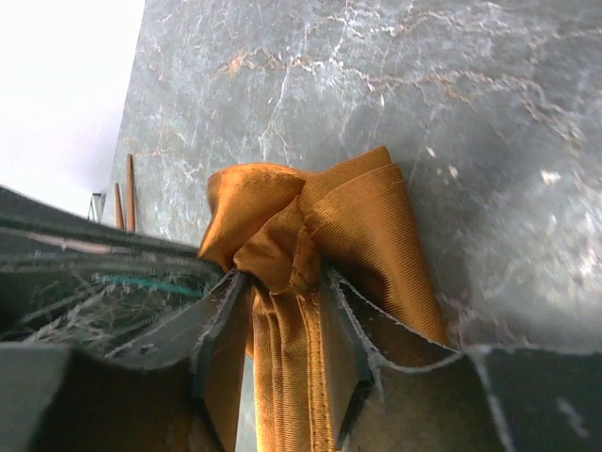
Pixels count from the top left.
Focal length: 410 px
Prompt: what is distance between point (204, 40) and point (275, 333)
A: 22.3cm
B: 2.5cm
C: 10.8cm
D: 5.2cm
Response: A

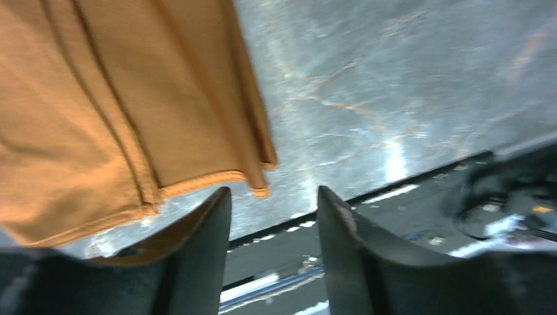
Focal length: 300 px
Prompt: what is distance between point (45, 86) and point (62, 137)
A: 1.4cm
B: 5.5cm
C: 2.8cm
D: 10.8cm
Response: C

